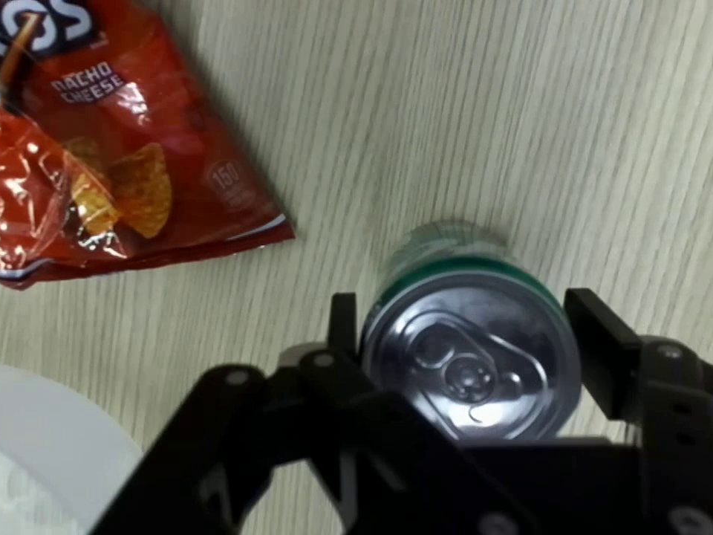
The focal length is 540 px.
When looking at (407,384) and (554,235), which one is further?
(554,235)

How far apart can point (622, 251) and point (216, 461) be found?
0.199 metres

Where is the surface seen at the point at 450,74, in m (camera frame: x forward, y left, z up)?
(0.224, -0.039, 0.079)

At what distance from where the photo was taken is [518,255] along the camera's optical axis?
0.236 m

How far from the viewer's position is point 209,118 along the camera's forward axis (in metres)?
0.220

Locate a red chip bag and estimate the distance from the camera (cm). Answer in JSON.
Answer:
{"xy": [135, 149], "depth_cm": 20.0}

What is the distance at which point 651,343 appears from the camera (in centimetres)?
12.9

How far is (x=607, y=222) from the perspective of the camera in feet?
0.751

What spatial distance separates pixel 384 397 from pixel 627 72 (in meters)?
0.186

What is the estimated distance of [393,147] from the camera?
0.232m

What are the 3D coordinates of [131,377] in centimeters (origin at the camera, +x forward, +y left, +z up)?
(26.7, 11.0, -5.4)

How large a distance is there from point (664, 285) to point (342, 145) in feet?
0.493

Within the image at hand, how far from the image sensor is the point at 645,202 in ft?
0.741

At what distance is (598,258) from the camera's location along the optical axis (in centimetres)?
23.2

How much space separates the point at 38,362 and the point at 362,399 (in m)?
0.233

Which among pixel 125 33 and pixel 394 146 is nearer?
pixel 125 33

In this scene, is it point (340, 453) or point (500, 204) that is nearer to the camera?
point (340, 453)

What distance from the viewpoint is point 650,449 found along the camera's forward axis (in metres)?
0.086
